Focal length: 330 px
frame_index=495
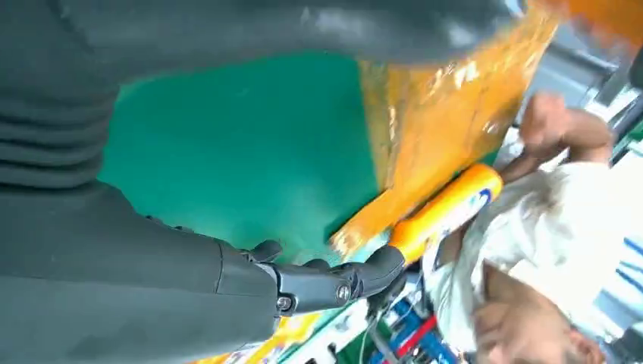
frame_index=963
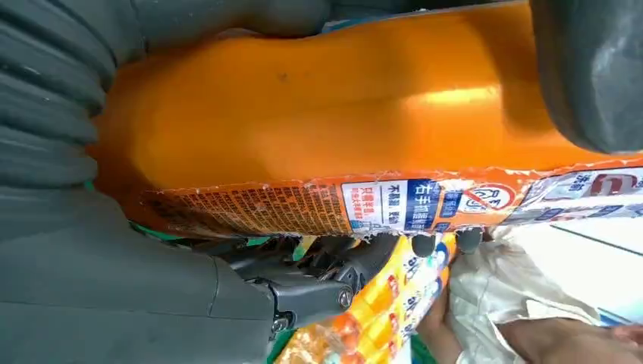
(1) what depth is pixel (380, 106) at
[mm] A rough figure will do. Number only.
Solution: 75
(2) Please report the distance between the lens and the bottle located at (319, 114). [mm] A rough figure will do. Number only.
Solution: 79
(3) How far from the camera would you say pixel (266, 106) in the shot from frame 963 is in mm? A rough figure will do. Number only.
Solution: 81
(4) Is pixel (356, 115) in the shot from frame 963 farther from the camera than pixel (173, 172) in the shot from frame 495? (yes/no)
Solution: no
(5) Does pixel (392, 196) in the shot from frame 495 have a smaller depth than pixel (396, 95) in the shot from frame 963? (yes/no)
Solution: no
